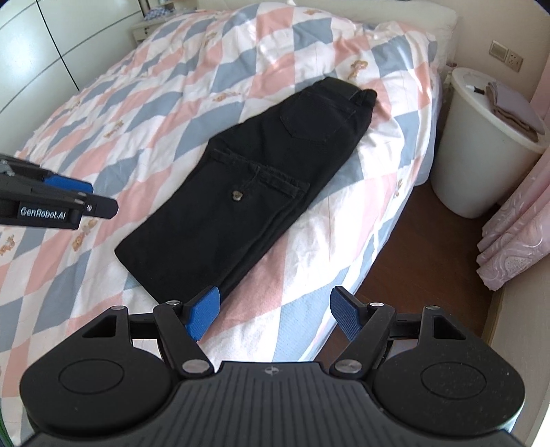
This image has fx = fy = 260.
Distance of the white tub near 481,162 relative to the spot at pixel 166,322? 101.4 centimeters.
Find the distance between the white tub near 481,162 and the camera. 66.8 centimeters.
Is it the spot at pixel 461,189 or the spot at pixel 166,322 that's closer to the camera? The spot at pixel 166,322.
Let me check the distance from the spot at pixel 454,84 to the spot at pixel 461,189. 42.3 centimeters.
need distance the spot at pixel 396,169 to the spot at pixel 102,75 138.7 centimeters.
Could you estimate how far the spot at pixel 102,75 is from the camera? 90.7 centimeters.
